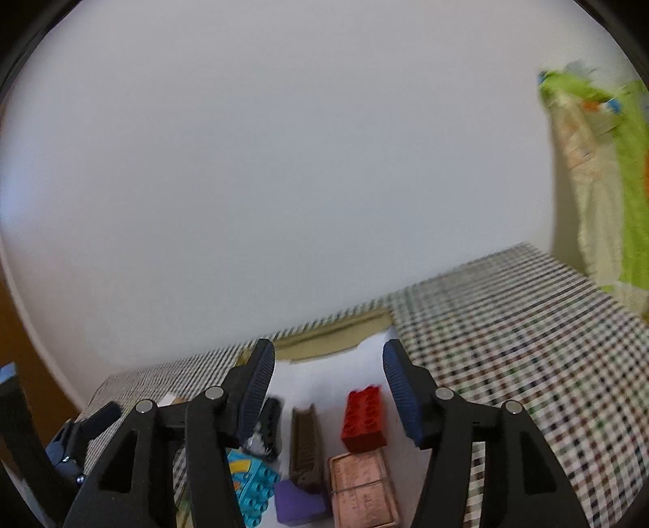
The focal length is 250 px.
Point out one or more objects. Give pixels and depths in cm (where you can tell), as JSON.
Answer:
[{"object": "red brick", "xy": [364, 418], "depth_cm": 17.5}, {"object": "pink flat block", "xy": [361, 487], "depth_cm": 13.7}, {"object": "cyan studded brick", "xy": [252, 487]}, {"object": "purple block", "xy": [298, 502]}, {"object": "checked tablecloth", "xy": [507, 337], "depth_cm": 22.2}]

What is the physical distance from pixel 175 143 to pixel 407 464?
50.5cm

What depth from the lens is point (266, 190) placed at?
1.133ft

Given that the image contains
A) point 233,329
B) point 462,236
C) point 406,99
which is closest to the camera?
point 406,99

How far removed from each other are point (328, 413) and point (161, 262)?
1.345 ft

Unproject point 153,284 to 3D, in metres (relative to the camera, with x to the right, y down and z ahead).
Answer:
(-0.372, 0.017, 0.439)

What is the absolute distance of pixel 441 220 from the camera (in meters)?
0.346

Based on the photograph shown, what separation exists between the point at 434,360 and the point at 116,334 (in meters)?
0.793

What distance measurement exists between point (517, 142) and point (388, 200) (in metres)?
0.246

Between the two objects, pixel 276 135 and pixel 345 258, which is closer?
pixel 276 135

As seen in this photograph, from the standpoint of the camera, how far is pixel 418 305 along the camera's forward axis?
0.348 m

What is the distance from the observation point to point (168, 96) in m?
0.271

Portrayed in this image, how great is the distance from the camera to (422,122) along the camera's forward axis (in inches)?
11.25

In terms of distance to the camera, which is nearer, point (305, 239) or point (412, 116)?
point (412, 116)

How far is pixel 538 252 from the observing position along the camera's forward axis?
0.318 meters

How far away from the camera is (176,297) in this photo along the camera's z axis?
44.6 cm

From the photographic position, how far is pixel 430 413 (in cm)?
6.5

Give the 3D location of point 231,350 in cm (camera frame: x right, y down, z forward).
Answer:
(-18.8, 14.1, 44.1)
